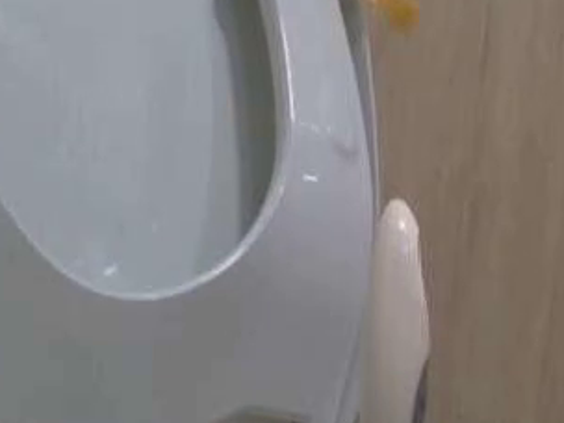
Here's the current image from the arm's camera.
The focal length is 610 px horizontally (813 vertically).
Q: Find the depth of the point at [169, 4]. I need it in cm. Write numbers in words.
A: forty-five centimetres
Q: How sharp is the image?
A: The image is somewhat soft and low in detail.
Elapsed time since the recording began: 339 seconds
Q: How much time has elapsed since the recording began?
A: 339 seconds have elapsed since the recording began.
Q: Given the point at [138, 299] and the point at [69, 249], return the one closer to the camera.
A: the point at [138, 299]
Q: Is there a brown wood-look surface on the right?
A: Yes, there is.
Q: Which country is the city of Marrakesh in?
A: Morocco
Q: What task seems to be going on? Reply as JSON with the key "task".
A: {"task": "possibly cleaning or handling a toilet seat"}
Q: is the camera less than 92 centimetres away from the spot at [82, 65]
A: yes
